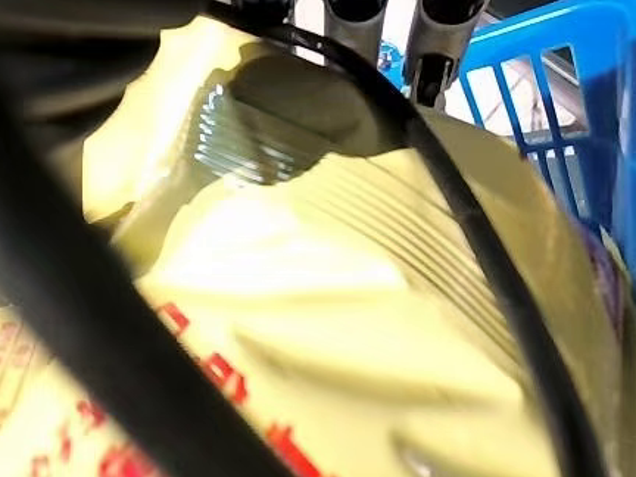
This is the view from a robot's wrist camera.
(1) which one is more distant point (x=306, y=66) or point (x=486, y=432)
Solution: point (x=306, y=66)
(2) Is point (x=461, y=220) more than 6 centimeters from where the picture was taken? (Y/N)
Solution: Y
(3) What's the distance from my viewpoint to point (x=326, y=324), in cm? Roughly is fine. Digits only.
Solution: 11
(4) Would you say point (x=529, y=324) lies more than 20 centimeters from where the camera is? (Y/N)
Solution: N
